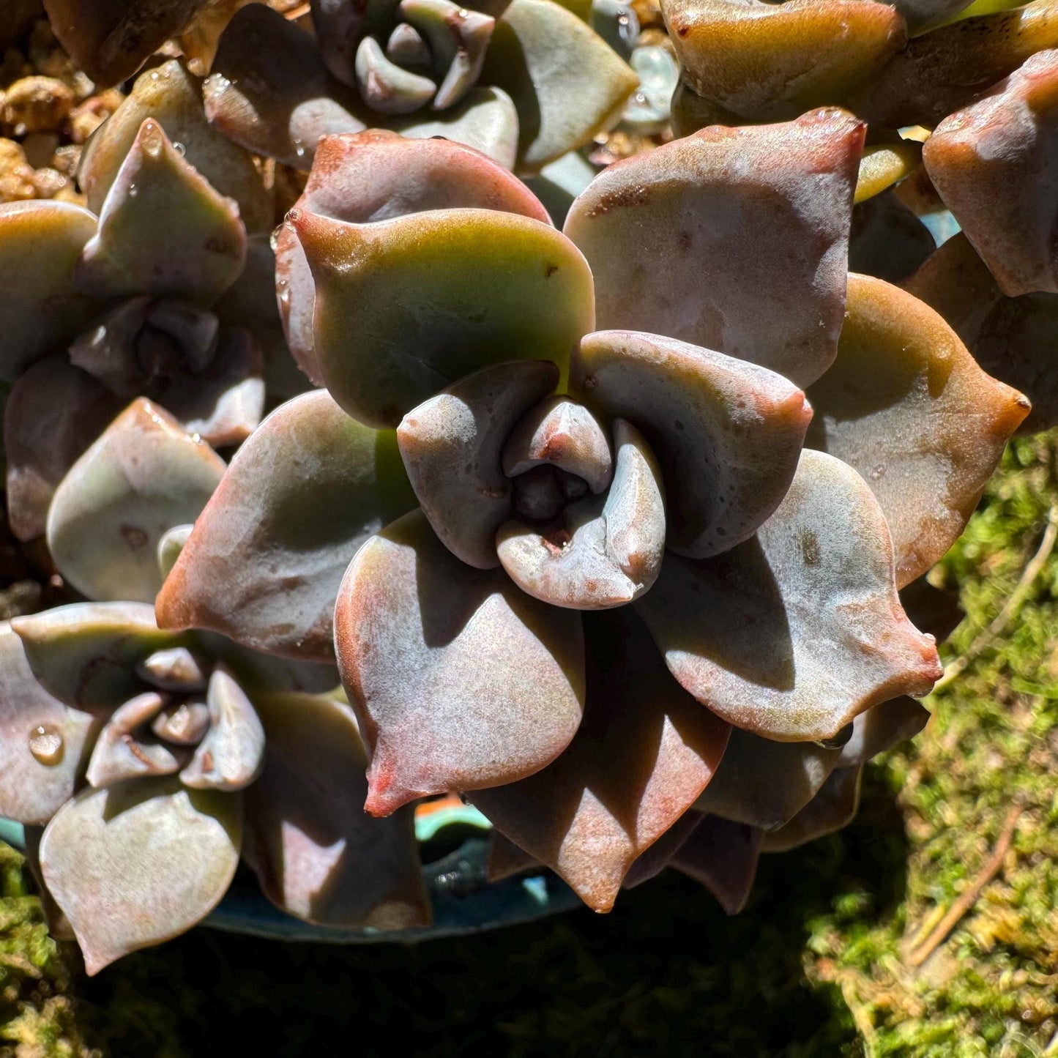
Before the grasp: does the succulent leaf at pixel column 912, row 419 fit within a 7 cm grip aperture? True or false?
True

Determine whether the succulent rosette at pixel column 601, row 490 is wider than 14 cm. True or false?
False

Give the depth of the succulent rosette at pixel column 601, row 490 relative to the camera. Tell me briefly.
Its depth is about 18.0 cm.

